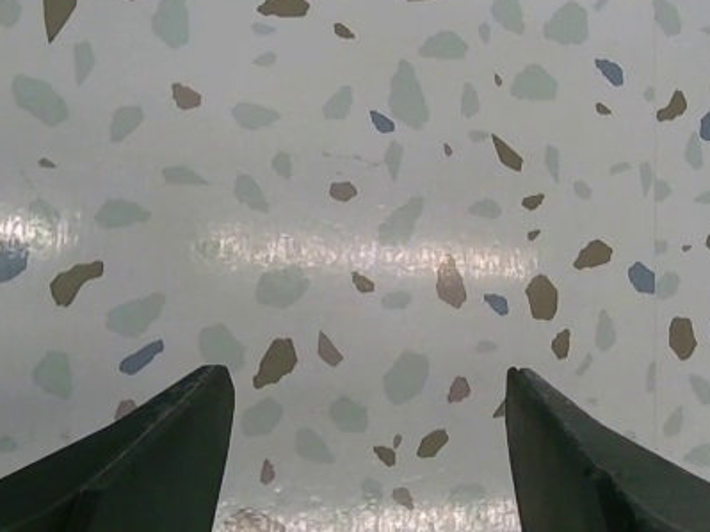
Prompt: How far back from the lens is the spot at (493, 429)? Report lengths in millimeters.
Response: 272

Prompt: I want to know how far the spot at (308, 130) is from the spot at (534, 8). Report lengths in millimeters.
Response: 114

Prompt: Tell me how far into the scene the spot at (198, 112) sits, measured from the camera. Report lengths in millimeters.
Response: 254

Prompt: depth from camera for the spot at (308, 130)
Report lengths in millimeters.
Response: 263

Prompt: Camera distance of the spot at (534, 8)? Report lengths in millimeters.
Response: 290

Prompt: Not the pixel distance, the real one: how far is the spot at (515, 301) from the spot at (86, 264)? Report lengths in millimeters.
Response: 161

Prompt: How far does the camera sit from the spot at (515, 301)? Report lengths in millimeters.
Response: 278

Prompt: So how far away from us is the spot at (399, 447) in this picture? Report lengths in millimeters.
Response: 262

